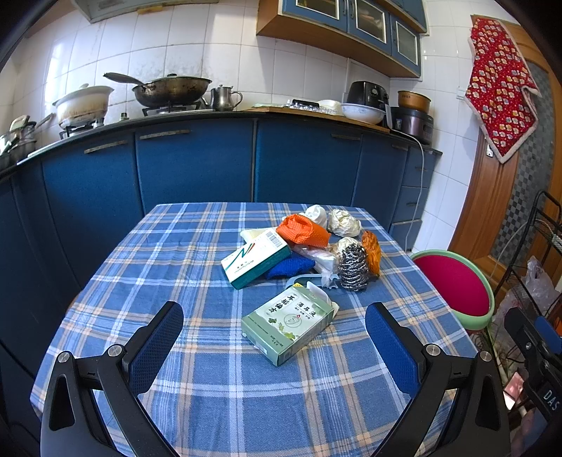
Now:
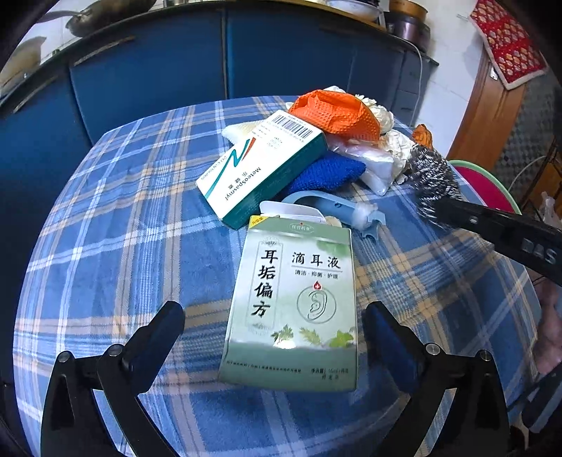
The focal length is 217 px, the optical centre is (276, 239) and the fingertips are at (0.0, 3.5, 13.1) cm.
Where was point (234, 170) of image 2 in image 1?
[241, 259]
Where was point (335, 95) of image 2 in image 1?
[303, 218]
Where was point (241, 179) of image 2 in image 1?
[243, 264]
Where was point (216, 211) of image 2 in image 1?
[229, 279]
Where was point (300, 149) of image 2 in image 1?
[274, 253]
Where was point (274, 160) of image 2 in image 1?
[261, 257]
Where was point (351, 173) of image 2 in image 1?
[302, 267]
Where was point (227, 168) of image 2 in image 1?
[238, 257]
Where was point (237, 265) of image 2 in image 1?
[234, 305]
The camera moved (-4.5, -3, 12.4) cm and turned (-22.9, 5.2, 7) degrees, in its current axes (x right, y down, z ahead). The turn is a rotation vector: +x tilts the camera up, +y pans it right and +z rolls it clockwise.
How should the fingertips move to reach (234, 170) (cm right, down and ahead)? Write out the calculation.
Match in image 1: (241, 259)
Lens distortion: small
With the camera's turn undone = (241, 259) rotated by (22.9, -5.2, -7) degrees = (216, 176)
Parallax in x = 216 - 234 = -18 px
Pixels from centre = 216 - 276 = -60 px
Depth = (focal length * move right - pixels from centre * move ahead) / parallax = (217 * (-4.5) - (-60) * 12.4) / (-18) = (-976.5 - (-744)) / (-18) = -232.5 / (-18) = 12.9 cm
Right of the camera: about -2.6 cm
Down from the camera: about -4.3 cm
Offset = (right, down, depth) - fingertips = (-2.6, -4.3, 12.9) - (0.0, 3.5, 13.1) = (-2.6, -7.8, -0.2) cm
If I closed now, would that point be between the fingertips? no
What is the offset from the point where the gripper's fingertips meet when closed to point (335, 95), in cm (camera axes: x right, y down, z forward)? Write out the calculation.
Match in image 1: (303, 218)
Lens distortion: too large to triangulate
Depth by eye: about 13.6 cm
Right of the camera: about 4.6 cm
Down from the camera: about -11.2 cm
Offset = (right, down, depth) - fingertips = (4.6, -11.2, 13.6) - (0.0, 3.5, 13.1) = (4.6, -14.7, 0.5) cm
If I closed now, would that point be between the fingertips? no
